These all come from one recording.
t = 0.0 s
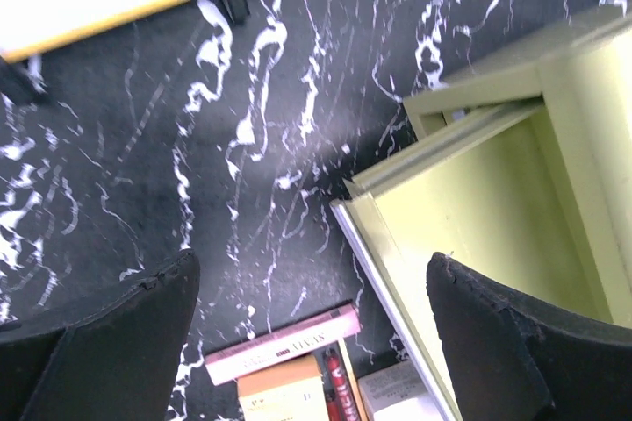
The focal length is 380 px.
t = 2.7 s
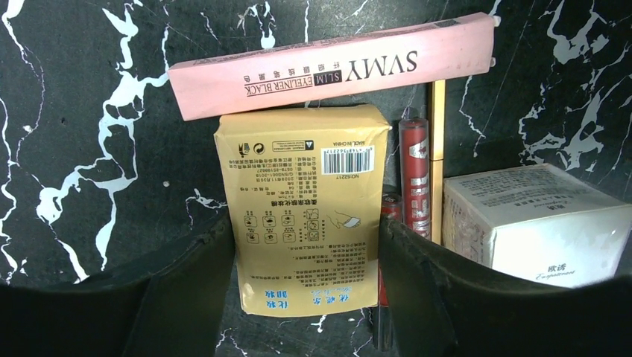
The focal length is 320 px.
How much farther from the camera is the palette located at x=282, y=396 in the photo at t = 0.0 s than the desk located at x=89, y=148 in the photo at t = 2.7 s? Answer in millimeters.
146 millimetres
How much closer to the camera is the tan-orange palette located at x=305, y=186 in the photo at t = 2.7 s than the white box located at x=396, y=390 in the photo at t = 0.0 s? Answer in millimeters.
196 millimetres
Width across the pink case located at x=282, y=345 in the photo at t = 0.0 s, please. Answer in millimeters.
Approx. 25 millimetres
